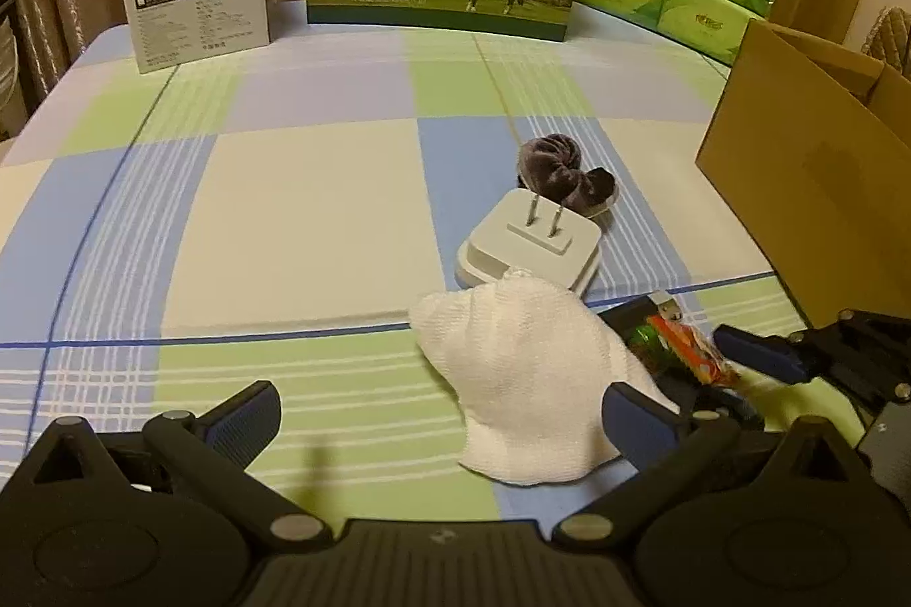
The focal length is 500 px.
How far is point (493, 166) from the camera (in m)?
0.315
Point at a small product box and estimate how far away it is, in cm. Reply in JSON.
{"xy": [196, 2], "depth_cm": 35.0}
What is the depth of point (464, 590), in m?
0.049
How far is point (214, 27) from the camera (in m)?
0.375
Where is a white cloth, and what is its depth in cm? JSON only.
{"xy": [525, 375], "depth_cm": 17.1}
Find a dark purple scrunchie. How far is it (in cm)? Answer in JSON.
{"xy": [561, 172], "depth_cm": 25.7}
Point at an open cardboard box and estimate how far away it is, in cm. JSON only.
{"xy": [840, 190], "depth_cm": 21.0}
